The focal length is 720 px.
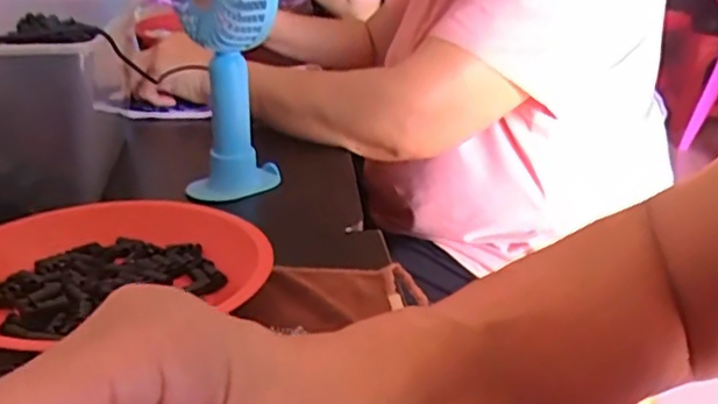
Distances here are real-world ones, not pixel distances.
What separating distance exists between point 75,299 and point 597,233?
0.285 metres

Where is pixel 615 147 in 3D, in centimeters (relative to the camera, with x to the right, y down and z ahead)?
(30.4, -6.5, 87.0)

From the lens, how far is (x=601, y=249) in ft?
1.085

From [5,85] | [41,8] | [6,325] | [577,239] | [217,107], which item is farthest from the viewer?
[41,8]

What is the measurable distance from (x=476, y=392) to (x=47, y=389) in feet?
0.481

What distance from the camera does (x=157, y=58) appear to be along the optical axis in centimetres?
85.7

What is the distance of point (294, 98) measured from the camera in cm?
74.5

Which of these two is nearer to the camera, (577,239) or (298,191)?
(577,239)

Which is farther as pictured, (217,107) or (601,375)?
(217,107)

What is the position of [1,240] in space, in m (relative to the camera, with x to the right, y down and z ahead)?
(-0.240, 0.026, 0.469)

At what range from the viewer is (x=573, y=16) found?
2.531 ft

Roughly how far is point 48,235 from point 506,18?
1.590 feet

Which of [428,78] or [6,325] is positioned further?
[428,78]

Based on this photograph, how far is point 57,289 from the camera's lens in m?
0.407

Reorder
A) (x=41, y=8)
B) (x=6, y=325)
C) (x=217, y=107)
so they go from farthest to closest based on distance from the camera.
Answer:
(x=41, y=8)
(x=217, y=107)
(x=6, y=325)

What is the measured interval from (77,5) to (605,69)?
620mm

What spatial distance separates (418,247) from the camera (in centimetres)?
91.8

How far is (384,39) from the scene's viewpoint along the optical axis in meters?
1.125

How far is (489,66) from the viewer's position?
2.425 ft

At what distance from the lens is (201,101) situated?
889 millimetres

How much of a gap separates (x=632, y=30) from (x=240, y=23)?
0.479m

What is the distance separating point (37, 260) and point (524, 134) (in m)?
0.543

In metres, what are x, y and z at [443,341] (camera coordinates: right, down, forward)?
(0.027, 0.045, 0.230)
